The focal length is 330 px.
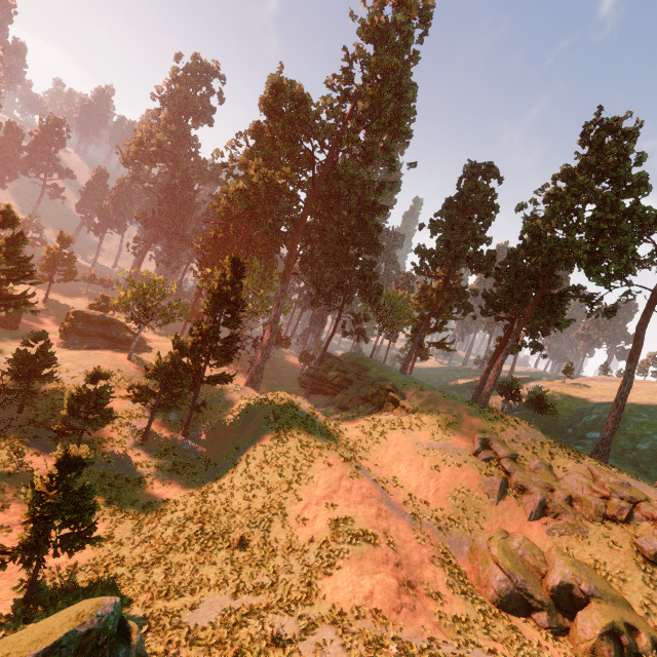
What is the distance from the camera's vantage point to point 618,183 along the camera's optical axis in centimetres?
2970

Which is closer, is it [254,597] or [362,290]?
[254,597]

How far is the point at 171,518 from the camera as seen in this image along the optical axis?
717 inches

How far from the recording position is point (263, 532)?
17.2 metres

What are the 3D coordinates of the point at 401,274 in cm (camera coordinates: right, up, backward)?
(1600, 1175, -7162)

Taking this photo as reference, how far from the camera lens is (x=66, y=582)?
13.6 meters

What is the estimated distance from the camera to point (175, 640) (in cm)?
1083

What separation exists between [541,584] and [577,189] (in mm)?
31404

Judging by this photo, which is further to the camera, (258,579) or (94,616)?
(258,579)

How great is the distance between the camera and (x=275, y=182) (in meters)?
39.8

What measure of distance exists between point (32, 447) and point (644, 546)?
3612 centimetres

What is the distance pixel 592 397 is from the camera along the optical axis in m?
45.5

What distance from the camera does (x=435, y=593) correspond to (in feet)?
51.7

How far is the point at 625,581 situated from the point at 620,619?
116 inches

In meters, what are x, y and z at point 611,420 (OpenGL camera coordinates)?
(24.63, -8.00, -28.61)

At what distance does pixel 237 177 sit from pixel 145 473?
40383mm

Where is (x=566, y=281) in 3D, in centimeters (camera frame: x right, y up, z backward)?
(5353, 1052, -7400)

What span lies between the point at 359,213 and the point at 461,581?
38736 millimetres

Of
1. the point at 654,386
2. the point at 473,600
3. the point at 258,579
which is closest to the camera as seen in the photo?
the point at 258,579

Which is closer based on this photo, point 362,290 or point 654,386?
point 362,290

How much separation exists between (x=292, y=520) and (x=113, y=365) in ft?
88.4

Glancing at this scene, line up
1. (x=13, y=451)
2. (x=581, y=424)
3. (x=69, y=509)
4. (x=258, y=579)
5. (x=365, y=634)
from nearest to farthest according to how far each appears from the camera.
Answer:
1. (x=365, y=634)
2. (x=69, y=509)
3. (x=258, y=579)
4. (x=13, y=451)
5. (x=581, y=424)

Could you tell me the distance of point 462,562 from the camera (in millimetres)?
19531
